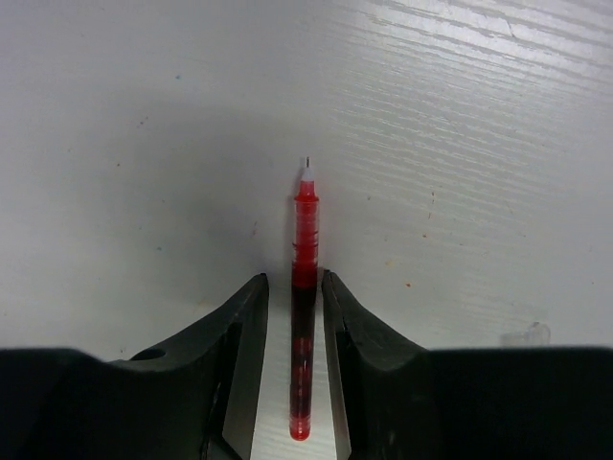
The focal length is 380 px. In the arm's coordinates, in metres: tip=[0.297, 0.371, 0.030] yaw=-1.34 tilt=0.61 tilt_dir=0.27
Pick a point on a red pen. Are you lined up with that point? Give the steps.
Red pen: at (305, 224)
Where the gripper would land, going straight down: (295, 281)
Gap right in the picture ≈ 0.005 m
Gap up in the picture ≈ 0.024 m
Picture right, in the arm's axes = (cos(yaw), sin(yaw)) = (cos(-1.34), sin(-1.34)) = (0.229, -0.973)
Picture up, in the arm's axes = (-sin(yaw), cos(yaw)) = (0.973, 0.229)
Move = gap right * picture right + gap up * picture up = 0.005 * (0.229, -0.973) + 0.024 * (0.973, 0.229) = (0.024, 0.001) m
Goal = tip + move = (0.297, 0.371) + (0.024, 0.001) = (0.321, 0.372) m
Length of the move = sqrt(0.024^2 + 0.001^2) = 0.024 m
Lined up (within 0.02 m)? 0.024 >= 0.02, so no
